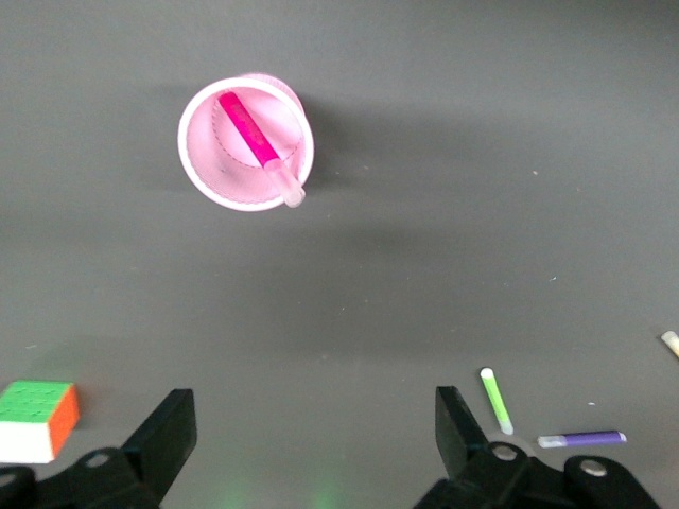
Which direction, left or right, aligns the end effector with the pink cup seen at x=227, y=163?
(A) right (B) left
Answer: (B)
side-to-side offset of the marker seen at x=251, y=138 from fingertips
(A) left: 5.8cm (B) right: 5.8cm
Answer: (A)
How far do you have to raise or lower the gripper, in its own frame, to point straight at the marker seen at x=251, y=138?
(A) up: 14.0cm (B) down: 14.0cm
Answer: (A)
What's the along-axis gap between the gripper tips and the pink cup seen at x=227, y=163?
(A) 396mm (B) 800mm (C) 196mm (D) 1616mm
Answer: (C)
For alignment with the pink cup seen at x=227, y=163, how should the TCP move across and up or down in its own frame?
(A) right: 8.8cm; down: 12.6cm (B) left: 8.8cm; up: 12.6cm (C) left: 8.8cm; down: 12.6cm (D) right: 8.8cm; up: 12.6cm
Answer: (B)
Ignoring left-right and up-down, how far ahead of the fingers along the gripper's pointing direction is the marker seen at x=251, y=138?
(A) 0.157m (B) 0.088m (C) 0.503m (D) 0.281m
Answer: (A)
